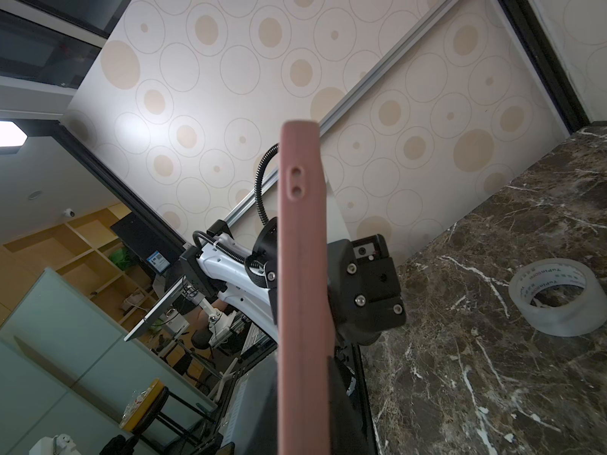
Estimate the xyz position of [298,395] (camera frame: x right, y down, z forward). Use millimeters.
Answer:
(-1, 38, 62)

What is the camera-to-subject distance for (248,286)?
368mm

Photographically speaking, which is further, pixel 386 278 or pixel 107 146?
pixel 107 146

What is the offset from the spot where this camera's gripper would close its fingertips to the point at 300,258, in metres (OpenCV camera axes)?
(-0.003, -0.043, -0.027)

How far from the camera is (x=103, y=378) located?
2.46 metres

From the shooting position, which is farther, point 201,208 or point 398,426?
point 201,208

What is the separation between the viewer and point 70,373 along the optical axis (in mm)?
2442

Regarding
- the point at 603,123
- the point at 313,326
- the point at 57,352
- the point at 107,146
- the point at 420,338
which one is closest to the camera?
the point at 313,326

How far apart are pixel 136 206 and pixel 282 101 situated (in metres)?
0.51

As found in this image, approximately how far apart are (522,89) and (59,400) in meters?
3.62

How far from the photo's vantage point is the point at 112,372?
2433mm

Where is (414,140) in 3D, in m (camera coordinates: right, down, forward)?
(0.301, -0.218, 0.683)

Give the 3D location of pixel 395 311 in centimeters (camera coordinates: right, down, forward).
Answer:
(6.8, 5.8, 18.7)

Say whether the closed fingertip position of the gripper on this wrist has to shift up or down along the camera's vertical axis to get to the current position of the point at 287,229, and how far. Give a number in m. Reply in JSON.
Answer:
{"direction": "up", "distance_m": 0.050}

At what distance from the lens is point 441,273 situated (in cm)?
59.4

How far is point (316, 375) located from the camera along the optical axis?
0.206 feet

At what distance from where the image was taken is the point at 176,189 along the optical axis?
764 millimetres

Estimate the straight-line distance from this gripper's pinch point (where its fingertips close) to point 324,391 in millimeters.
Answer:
35

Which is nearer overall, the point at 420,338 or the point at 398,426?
the point at 398,426

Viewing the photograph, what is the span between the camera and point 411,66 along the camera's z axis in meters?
0.63

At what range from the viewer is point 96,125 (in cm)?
71.6

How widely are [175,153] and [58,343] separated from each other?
272.7 centimetres

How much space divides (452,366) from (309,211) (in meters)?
0.49

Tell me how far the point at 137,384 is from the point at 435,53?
3.20 meters

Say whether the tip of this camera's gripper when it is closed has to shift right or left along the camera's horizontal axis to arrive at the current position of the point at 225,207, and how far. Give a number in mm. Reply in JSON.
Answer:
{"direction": "left", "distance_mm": 237}

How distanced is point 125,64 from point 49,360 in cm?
300.1

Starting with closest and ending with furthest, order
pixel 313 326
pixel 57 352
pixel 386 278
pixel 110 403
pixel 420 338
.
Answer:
pixel 313 326 < pixel 386 278 < pixel 420 338 < pixel 57 352 < pixel 110 403
